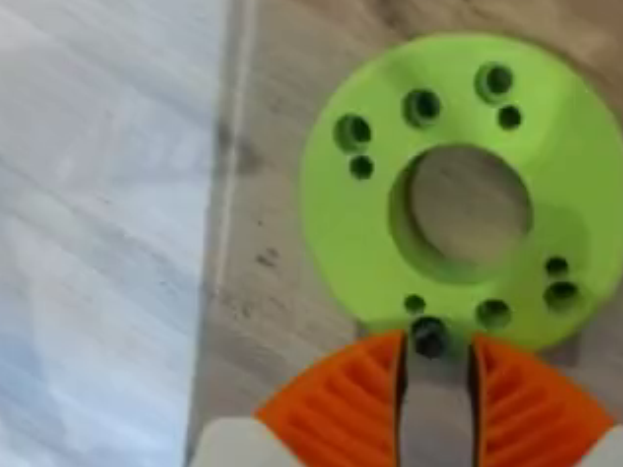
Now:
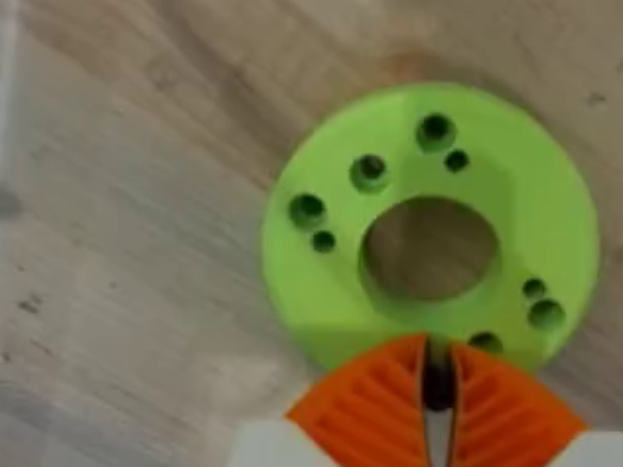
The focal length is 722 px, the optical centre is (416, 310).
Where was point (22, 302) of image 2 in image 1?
[260, 256]
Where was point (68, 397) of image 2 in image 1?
[300, 352]
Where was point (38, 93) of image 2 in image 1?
[276, 43]
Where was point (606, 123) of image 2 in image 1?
out of view
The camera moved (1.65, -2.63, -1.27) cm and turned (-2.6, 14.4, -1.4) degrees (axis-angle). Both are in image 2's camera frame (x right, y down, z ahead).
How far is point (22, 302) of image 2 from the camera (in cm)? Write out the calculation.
Same point in image 1: (260, 256)
Lens distortion: small
With the camera's turn undone = (260, 256) rotated by (2.6, -14.4, 1.4) degrees = (55, 210)
Disparity in y = 210 − 302 = -92 px
Pixels from centre = 210 − 310 = -100 px
Depth = (focal length × move down − pixels from centre × move ahead) / disparity = (722 × (-2.63) − (-100) × (-1.27)) / (-92) = (-1898.86 − 127) / (-92) = -2025.86 / (-92) = 22.0 cm
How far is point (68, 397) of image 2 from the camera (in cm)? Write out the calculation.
Same point in image 1: (300, 352)
Lens distortion: small
With the camera's turn undone = (300, 352) rotated by (2.6, -14.4, 1.4) degrees = (101, 316)
Disparity in y = 316 − 397 = -81 px
Pixels from centre = 316 − 310 = 6 px
Depth = (focal length × move down − pixels from centre × move ahead) / disparity = (722 × (-2.63) − 6 × (-1.27)) / (-81) = (-1898.86 − (-7.62)) / (-81) = -1891.24 / (-81) = 23.3 cm
